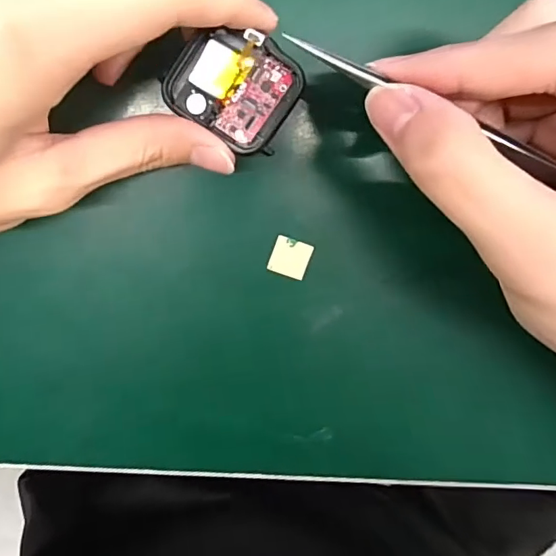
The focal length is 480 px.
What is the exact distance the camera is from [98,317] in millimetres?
207

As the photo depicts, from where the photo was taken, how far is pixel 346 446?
0.236 metres

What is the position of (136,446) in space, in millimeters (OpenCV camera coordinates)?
(-63, 71, 217)

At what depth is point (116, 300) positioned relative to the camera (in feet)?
0.676

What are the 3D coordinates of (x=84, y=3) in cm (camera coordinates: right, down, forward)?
(-5.0, -7.0, 10.8)

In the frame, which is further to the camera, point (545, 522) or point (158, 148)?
point (545, 522)

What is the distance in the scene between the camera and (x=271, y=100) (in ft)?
0.533

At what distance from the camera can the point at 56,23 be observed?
106mm

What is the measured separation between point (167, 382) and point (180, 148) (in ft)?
0.358

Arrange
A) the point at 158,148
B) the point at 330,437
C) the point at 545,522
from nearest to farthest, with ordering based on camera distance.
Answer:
the point at 158,148
the point at 330,437
the point at 545,522

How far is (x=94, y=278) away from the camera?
7.93 inches

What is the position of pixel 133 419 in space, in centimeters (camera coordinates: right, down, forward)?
(-6.4, 6.0, 21.6)

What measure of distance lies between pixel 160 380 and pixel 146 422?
0.061 feet

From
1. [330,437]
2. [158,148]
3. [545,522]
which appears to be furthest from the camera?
[545,522]

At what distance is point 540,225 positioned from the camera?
13.7 centimetres

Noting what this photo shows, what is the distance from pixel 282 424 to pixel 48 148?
6.14 inches

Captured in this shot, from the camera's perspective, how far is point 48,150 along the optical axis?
0.138m

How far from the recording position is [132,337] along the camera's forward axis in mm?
211

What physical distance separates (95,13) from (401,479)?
22.5 cm

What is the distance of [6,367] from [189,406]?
83 mm

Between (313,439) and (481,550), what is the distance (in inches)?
13.04

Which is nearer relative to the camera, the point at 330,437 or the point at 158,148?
the point at 158,148
